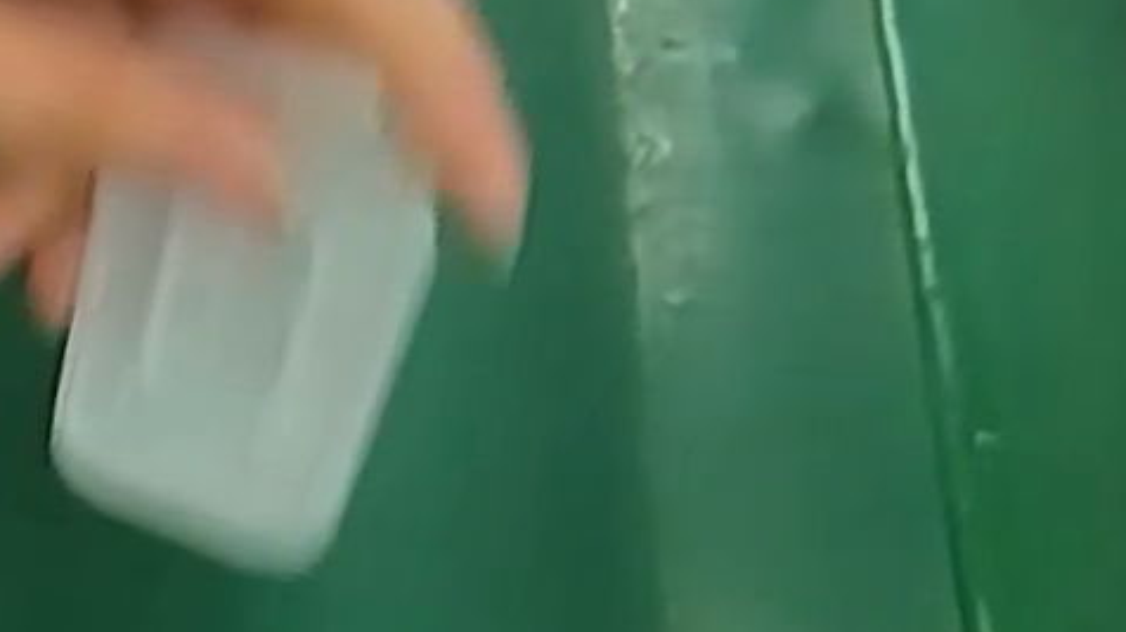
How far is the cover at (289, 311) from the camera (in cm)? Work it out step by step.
Endpoints: (335, 57), (154, 535)
Physical size ≈ 6.7 cm
Size in pixels = √((335 - 154)² + (535 - 57)²) = 511 px
Focal length ≈ 1700 px
Depth = focal length × physical size / size in pixels = 1700 × 6.7 / 511 = 22.3 cm
